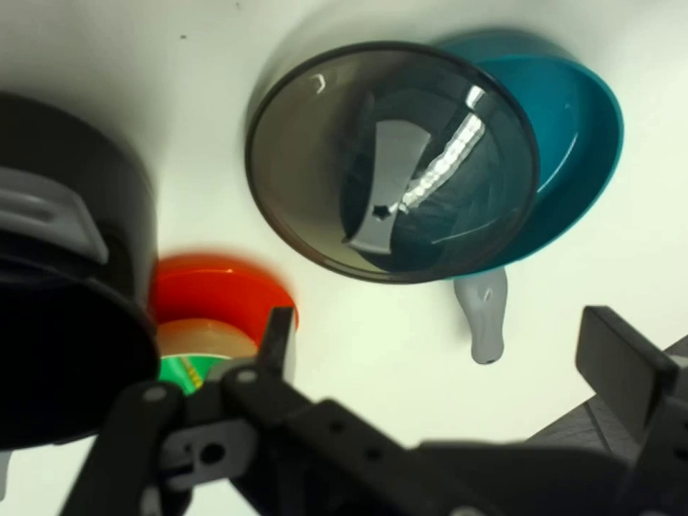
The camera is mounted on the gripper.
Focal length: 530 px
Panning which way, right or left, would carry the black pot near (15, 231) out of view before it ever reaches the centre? right
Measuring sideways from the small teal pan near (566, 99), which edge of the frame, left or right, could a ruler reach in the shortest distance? right
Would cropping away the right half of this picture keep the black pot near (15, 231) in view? yes
